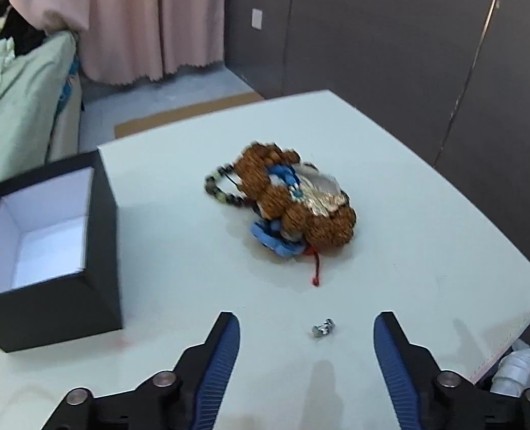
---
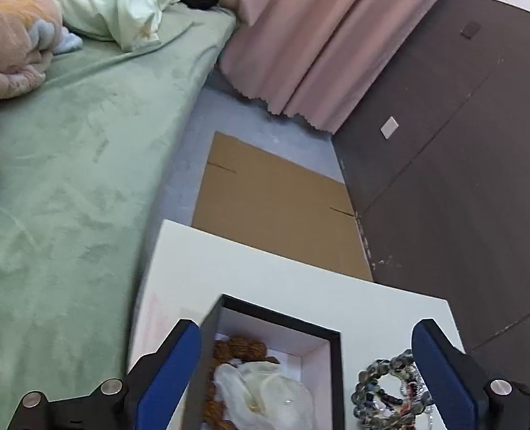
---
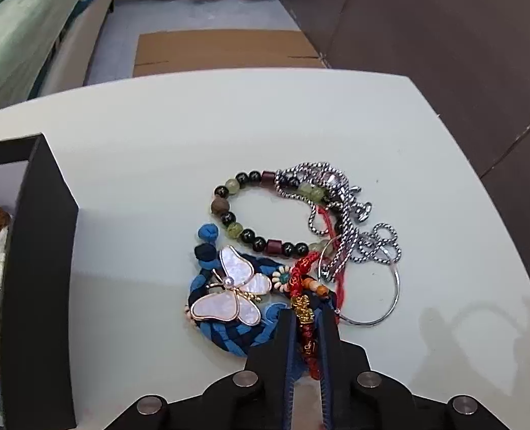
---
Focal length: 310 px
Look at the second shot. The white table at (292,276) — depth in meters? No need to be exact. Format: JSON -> {"estimate_m": 0.34}
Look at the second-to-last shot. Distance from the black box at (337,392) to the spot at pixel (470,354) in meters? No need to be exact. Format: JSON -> {"estimate_m": 0.70}
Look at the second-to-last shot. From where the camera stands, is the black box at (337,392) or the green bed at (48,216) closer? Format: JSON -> {"estimate": "black box"}
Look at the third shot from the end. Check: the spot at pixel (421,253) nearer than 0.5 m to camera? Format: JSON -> {"estimate": true}
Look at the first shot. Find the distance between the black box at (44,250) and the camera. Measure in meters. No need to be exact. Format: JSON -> {"estimate_m": 0.21}
